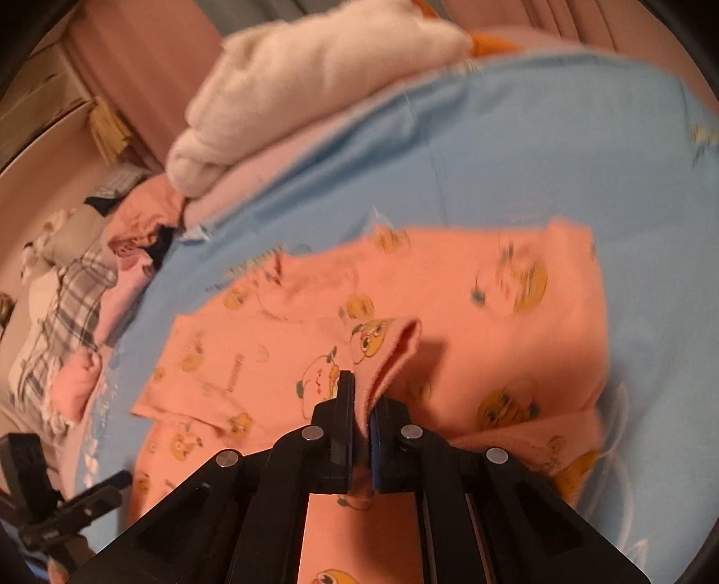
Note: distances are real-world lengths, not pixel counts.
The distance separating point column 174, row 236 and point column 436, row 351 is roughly sixty-four centimetres.
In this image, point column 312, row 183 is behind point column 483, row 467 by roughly twenty centimetres.
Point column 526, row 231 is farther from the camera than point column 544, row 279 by two centimetres.
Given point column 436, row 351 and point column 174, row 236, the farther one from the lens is point column 174, row 236.
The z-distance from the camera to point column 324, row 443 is eight centimetres.
